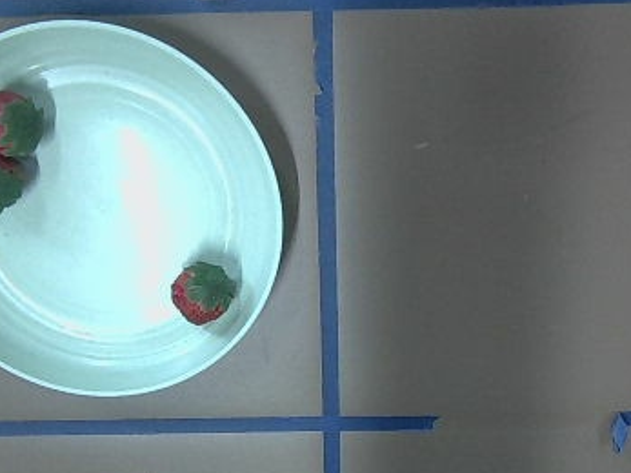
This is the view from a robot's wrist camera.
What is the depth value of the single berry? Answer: approximately 43.9 cm
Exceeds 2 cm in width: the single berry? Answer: yes
